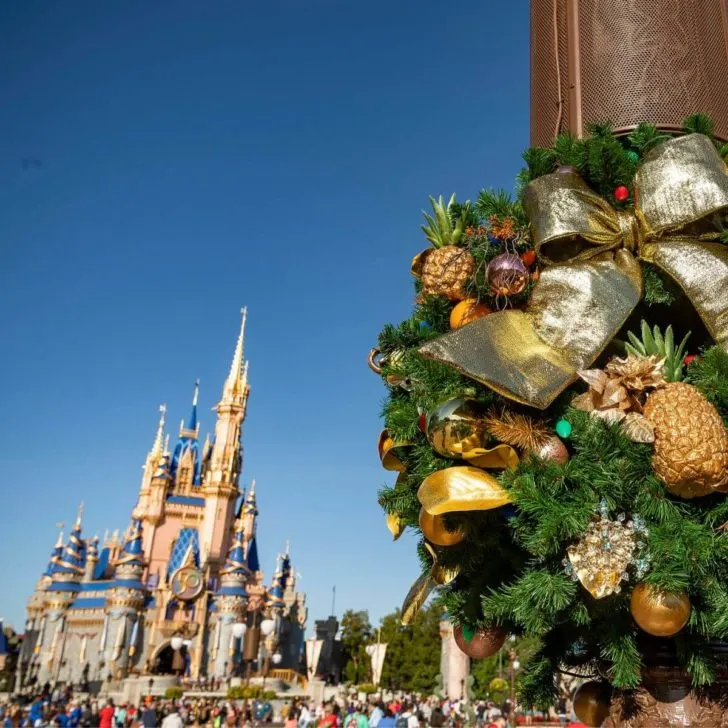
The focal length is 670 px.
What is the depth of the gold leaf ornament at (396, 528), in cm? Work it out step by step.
Endpoints: (387, 513), (399, 538)
Actual size ≈ 10.2 cm
Size in the image = sqrt((399 - 387)^2 + (538 - 513)^2) = 28 px
Distance = focal length * actual size / size in the image = 670 * 10.2 / 28 = 244.1 cm
